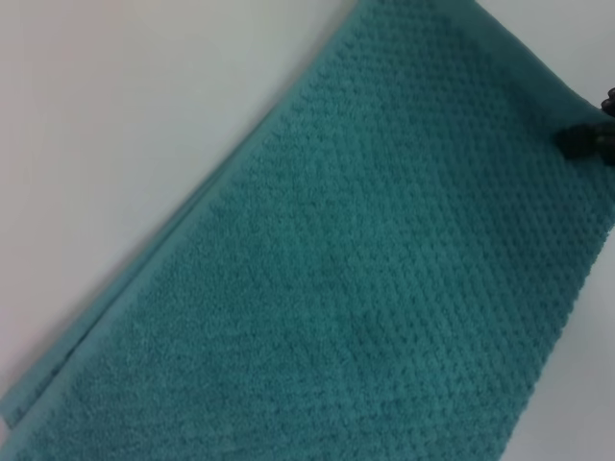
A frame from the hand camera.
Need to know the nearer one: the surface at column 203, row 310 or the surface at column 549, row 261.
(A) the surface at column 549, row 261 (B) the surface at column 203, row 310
B
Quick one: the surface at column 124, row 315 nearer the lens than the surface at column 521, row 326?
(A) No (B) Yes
B
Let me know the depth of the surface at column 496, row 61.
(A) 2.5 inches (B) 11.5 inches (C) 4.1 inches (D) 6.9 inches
B
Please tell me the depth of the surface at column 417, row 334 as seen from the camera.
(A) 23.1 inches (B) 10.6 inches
B
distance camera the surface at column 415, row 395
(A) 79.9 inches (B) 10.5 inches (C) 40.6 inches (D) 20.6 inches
B
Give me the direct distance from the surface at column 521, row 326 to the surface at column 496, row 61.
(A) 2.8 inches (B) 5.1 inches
B
